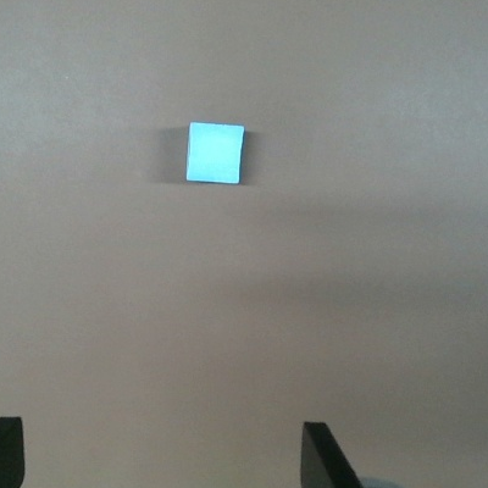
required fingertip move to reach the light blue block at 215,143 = Right by 34 mm, up by 168 mm, forward by 362 mm.
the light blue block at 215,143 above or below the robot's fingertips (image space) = Above.
